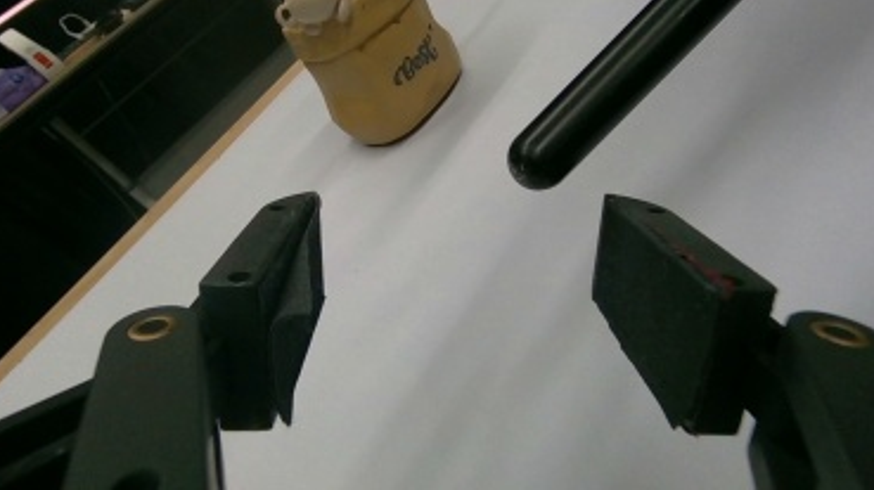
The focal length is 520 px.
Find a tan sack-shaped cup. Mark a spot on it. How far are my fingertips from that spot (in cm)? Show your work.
Where the fingertips would meet: pixel (454, 240), depth ≈ 11.4 cm
Tan sack-shaped cup: pixel (370, 41), depth ≈ 25.8 cm
Forward = object depth - fingertip depth = 25.8 - 11.4 = 14.4 cm
Right of the fingertips ≈ -3.0 cm
Down from the fingertips ≈ -9.1 cm
Total distance = √(forward² + right² + down²) = √(14.4² + (-3.0)² + (-9.1)²) = 17.3 cm
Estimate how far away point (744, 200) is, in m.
0.161
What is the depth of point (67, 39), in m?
1.373
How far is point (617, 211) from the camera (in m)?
0.093
